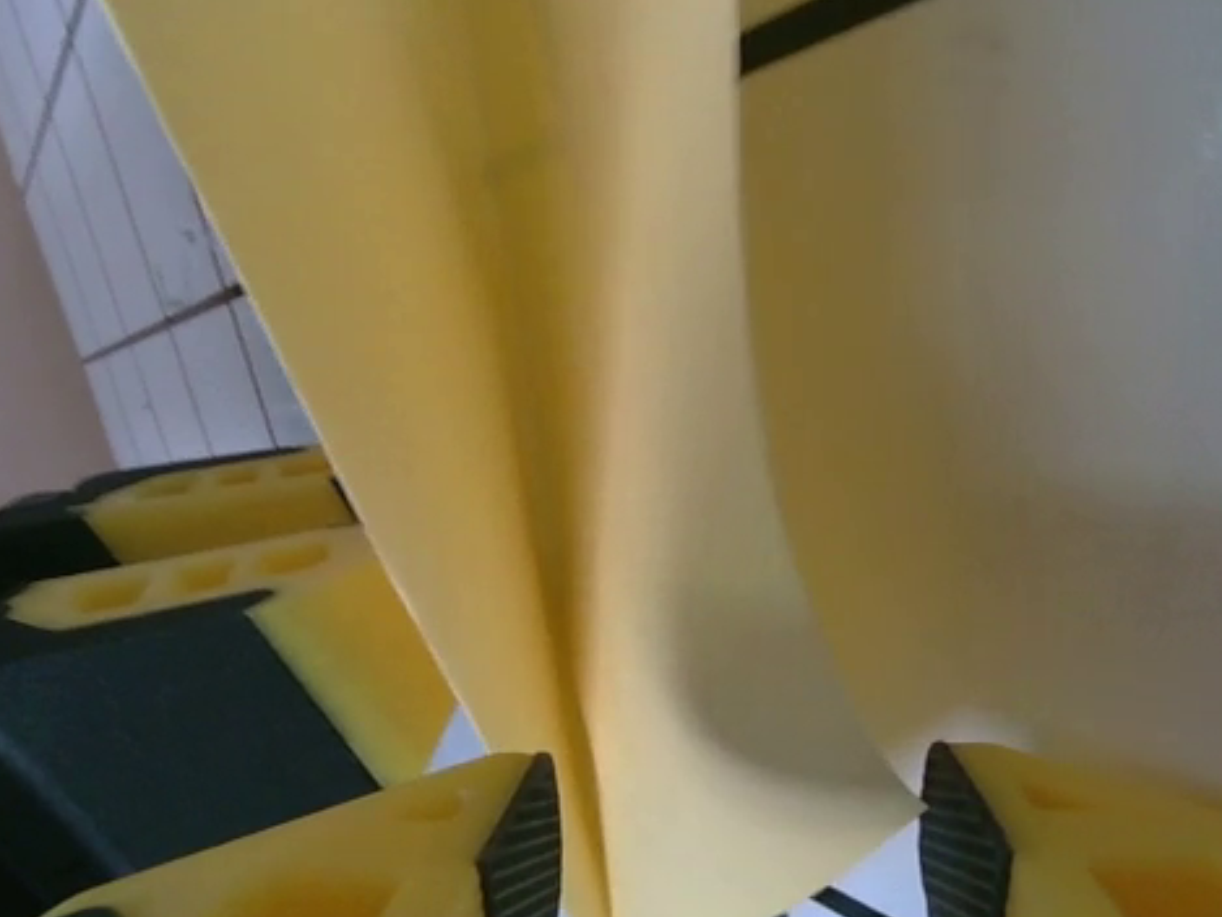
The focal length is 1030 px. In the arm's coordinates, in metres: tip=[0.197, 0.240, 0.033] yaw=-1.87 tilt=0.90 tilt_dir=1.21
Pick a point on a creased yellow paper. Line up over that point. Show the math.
Creased yellow paper: at (444, 95)
Spot straight below the gripper: (916, 693)
Gap right in the image: about -0.071 m
Gap up in the image: about 0.056 m
Image right, in the arm's axes = (cos(yaw), sin(yaw)) = (cos(-1.87), sin(-1.87)) = (-0.295, -0.956)
Image up, in the arm's axes = (-sin(yaw), cos(yaw)) = (0.956, -0.295)
Move = gap right * image right + gap up * image up = -0.071 * (-0.295, -0.956) + 0.056 * (0.956, -0.295) = (0.074, 0.051) m
Target = tip + move = (0.197, 0.240) + (0.074, 0.051) = (0.271, 0.291) m
Length of the move = sqrt(0.074^2 + 0.051^2) = 0.090 m
Lined up before the move (within 0.02 m)? 0.090 >= 0.02, so no
